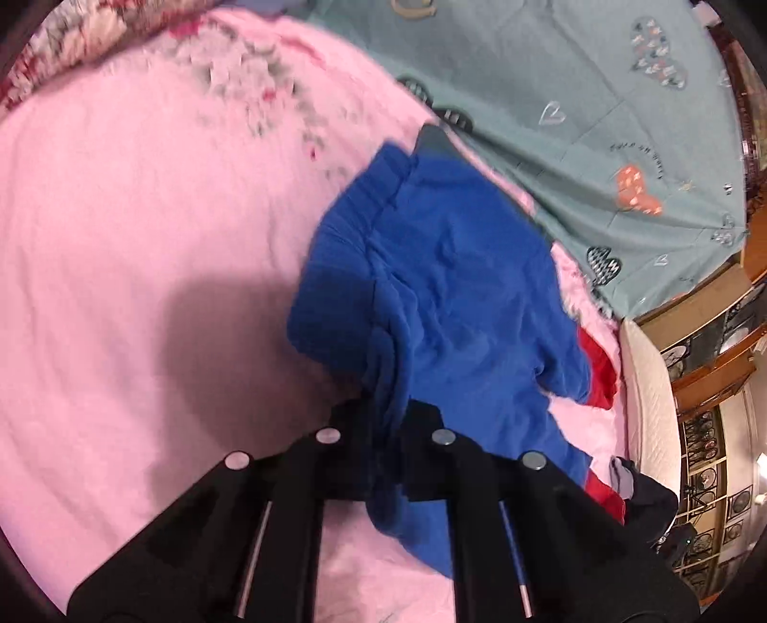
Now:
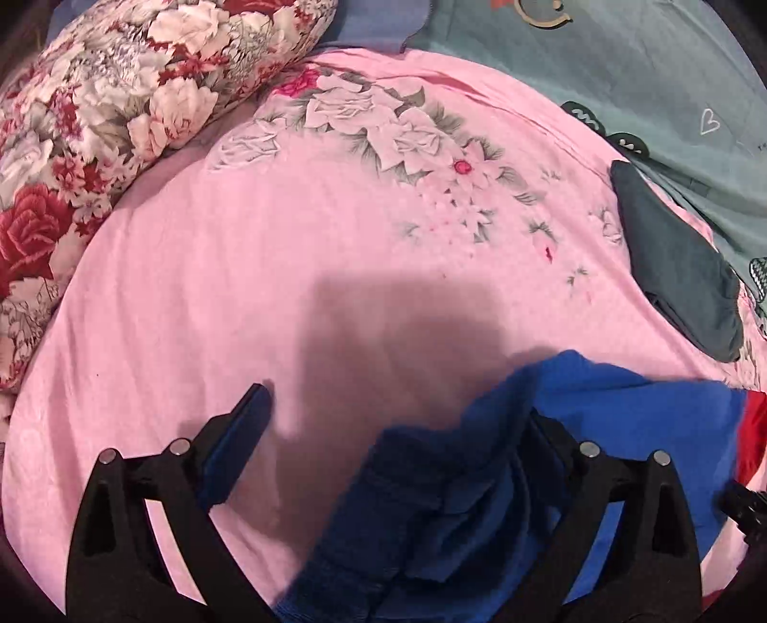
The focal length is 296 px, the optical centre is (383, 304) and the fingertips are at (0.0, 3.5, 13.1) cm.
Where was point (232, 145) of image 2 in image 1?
[120, 63]
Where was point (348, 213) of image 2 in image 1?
[172, 106]
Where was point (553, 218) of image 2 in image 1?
[330, 137]
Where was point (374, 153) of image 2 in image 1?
[209, 78]
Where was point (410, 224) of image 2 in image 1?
[209, 119]
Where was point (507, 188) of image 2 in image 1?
[298, 113]
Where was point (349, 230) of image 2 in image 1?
[168, 115]
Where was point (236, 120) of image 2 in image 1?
[131, 47]
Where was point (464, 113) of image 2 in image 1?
[296, 65]
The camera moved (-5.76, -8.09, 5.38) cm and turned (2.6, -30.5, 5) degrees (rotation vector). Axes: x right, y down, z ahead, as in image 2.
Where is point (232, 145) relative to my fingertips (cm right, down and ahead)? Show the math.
Same point in image 1: (120, 63)
Lens distortion: too large to triangulate
Depth by eye ≈ 18.2 cm
Right of the camera ≈ -11.7 cm
Down from the camera ≈ -12.3 cm
Offset = (right, down, depth) − fingertips = (-11.7, -12.3, 18.2) − (0.0, 3.5, 13.1) = (-11.7, -15.8, 5.1) cm
Between the fingers? no
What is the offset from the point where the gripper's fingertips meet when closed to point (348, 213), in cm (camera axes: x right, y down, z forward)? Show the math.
Same point in image 1: (172, 106)
Lens distortion: too large to triangulate
Depth by eye ≈ 16.1 cm
Right of the camera ≈ -2.0 cm
Down from the camera ≈ -5.2 cm
Offset = (right, down, depth) − fingertips = (-2.0, -5.2, 16.1) − (0.0, 3.5, 13.1) = (-2.0, -8.7, 3.0) cm
Between the fingers? no
